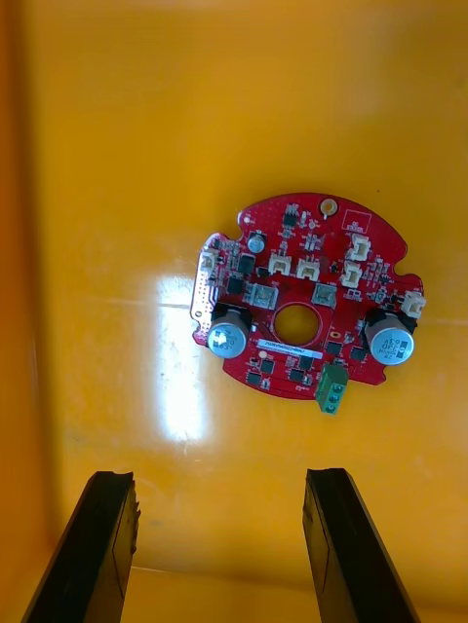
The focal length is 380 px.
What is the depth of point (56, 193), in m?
0.171
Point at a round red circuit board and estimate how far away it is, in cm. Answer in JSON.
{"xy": [292, 281], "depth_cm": 15.5}
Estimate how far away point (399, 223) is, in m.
0.155
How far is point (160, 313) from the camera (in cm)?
17.7
